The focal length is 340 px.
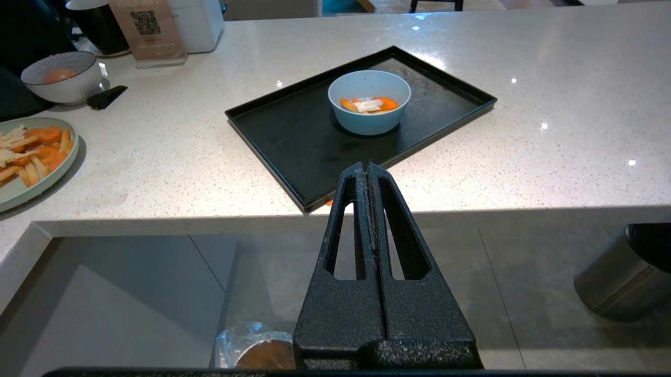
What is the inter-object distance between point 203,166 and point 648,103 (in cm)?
70.8

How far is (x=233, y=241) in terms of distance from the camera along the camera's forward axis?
1189mm

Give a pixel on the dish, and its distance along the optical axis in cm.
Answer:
(369,102), 52.7 cm

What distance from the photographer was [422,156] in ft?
1.613

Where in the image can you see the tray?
(293, 142)

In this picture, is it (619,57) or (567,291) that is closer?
(619,57)

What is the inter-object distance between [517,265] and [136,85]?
51.50 inches

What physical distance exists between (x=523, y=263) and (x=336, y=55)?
3.467ft

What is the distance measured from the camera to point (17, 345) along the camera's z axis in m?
0.424

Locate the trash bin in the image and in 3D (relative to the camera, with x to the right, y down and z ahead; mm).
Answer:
(251, 348), at (-200, 378, 822)

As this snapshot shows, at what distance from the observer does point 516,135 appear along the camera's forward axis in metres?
0.515

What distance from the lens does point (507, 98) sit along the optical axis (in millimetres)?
579

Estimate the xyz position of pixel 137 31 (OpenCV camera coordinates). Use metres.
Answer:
(-0.374, -0.305, 0.649)

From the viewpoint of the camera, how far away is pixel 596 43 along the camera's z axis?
0.692 metres

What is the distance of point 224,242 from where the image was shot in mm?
1115

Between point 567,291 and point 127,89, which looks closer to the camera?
point 127,89

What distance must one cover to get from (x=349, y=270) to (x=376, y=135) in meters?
0.841

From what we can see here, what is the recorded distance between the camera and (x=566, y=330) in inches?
43.58

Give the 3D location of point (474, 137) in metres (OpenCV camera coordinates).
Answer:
(0.210, -0.081, 0.514)

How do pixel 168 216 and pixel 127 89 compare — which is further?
pixel 127 89
